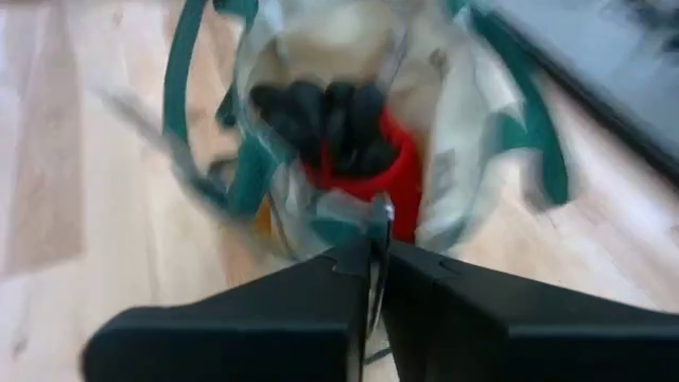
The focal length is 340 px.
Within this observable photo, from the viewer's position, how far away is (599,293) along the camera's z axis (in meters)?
0.257

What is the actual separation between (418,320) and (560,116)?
394mm

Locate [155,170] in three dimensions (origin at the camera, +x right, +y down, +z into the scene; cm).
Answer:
(-15.3, -1.8, 28.3)

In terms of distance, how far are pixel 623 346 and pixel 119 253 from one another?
0.276 metres

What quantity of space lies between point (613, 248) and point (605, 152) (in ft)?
0.387

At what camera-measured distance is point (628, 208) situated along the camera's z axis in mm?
306

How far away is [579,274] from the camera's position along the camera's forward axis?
0.264 metres

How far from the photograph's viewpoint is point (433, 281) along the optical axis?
61 mm

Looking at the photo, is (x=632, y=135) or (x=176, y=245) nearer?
(x=176, y=245)

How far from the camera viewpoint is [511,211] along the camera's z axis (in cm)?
29.3

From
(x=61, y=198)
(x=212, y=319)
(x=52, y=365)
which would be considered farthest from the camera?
(x=61, y=198)

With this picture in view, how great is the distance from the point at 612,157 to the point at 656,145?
0.125 ft

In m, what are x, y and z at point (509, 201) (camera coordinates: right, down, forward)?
(0.147, 0.007, 0.299)

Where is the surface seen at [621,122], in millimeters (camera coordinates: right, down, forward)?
(292, -73, 357)

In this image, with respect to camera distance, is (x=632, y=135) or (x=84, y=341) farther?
(x=632, y=135)

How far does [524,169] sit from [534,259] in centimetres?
9.4

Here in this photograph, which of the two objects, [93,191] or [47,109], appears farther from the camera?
[47,109]

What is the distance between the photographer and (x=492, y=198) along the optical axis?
0.298 metres

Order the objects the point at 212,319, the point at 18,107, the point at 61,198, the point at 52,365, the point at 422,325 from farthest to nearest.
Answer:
the point at 18,107 → the point at 61,198 → the point at 52,365 → the point at 422,325 → the point at 212,319

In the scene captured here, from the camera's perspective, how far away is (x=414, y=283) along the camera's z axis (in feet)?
0.229

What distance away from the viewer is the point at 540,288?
55 mm

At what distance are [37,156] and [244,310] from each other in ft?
1.110

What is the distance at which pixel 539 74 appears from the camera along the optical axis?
412 millimetres
